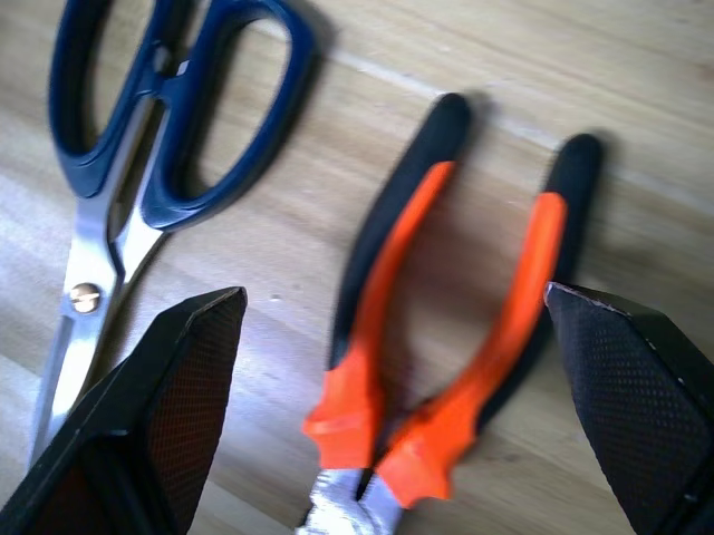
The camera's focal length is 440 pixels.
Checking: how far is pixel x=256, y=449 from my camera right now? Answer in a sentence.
The distance between the lens and pixel x=256, y=449 is 13.8 centimetres.
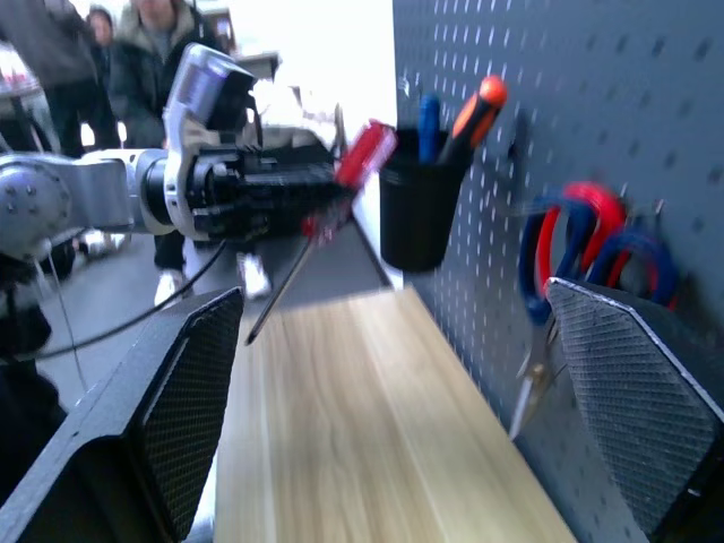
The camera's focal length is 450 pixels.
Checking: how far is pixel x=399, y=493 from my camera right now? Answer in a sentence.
The distance between the lens and pixel x=399, y=493 is 38.3 centimetres.
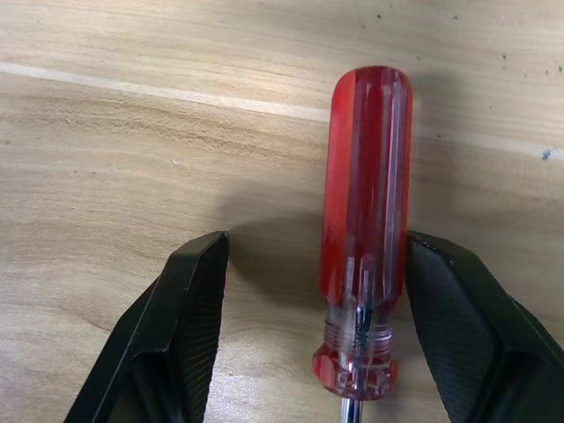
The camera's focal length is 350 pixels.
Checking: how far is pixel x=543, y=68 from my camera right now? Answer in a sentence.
The distance between the lens and pixel x=543, y=68 is 10.7 centimetres.
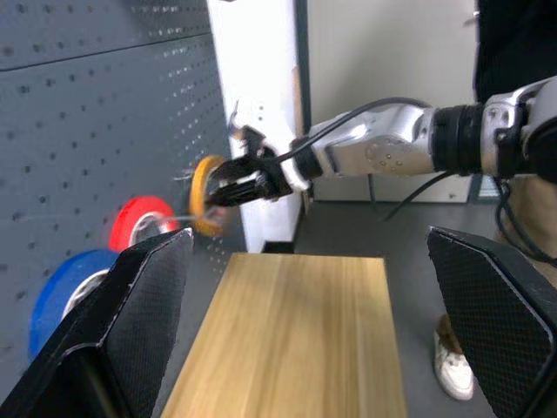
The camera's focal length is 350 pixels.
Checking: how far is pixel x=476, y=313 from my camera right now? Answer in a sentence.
The distance between the lens and pixel x=476, y=313 is 7.8 centimetres.
